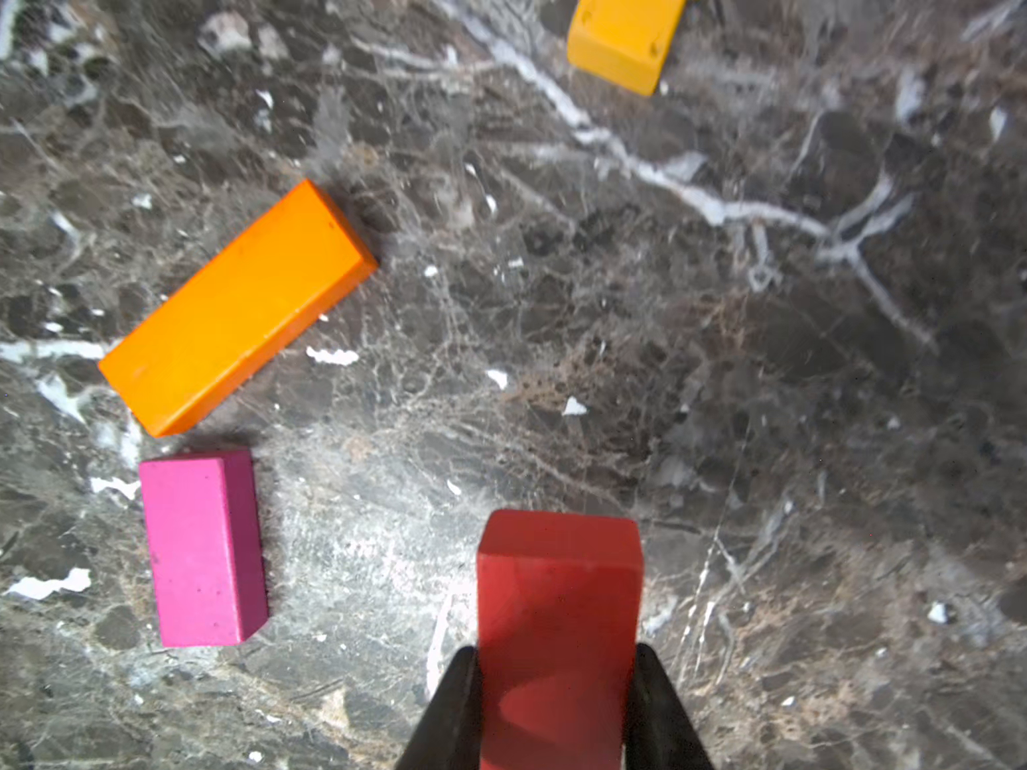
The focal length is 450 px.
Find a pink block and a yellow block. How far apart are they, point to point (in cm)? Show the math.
Pink block: at (202, 548), depth ≈ 14.8 cm
Yellow block: at (626, 41), depth ≈ 13.2 cm
Difference in the image plane ≈ 20.1 cm
Depth difference = 14.8 - 13.2 = 1.6 cm
Distance = √(difference in the image plane² + depth difference²) = √(20.1² + 1.6²) = 20.2 cm
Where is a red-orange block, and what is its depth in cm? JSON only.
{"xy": [560, 605], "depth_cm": 7.8}
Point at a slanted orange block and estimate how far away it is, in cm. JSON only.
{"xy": [235, 306], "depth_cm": 14.2}
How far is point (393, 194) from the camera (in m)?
0.151
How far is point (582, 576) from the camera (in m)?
0.076
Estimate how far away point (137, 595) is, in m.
0.166
